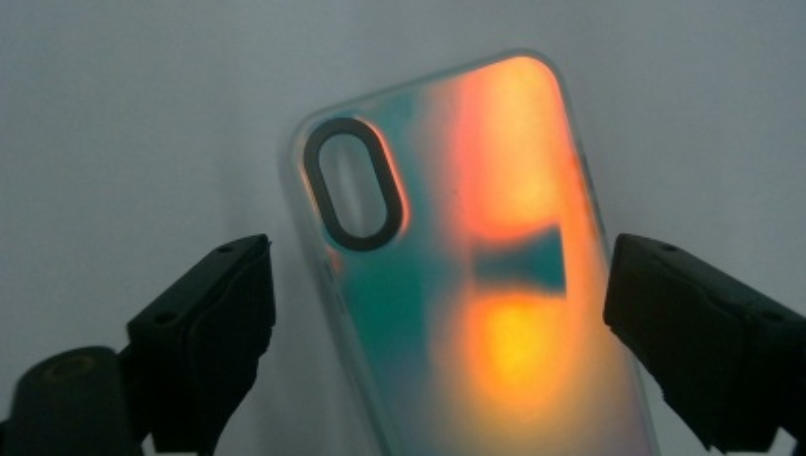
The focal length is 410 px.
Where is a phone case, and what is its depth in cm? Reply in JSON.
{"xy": [493, 371], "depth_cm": 12.6}
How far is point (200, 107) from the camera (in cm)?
10.8
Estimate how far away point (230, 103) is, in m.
0.109
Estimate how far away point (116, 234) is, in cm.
10.9
